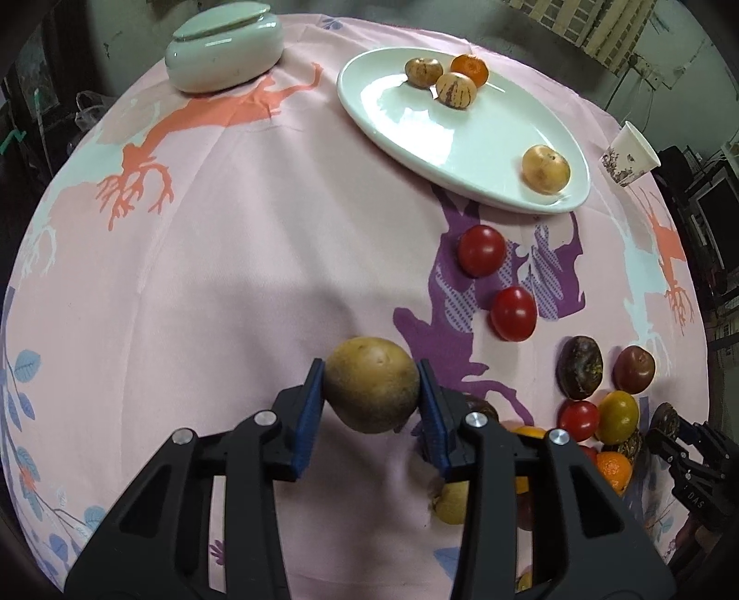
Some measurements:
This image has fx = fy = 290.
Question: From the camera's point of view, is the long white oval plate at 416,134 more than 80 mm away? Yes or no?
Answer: yes

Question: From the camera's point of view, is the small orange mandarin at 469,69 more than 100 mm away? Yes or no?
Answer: yes

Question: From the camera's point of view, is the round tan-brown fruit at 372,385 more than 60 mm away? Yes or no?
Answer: yes

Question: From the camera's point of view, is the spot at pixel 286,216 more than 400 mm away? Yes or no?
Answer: no

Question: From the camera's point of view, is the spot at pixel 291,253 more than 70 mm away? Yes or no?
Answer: yes

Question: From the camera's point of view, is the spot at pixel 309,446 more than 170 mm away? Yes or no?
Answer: no

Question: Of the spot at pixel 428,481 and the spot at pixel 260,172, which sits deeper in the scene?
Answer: the spot at pixel 260,172

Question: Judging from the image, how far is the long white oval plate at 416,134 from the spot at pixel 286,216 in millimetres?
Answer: 130 mm

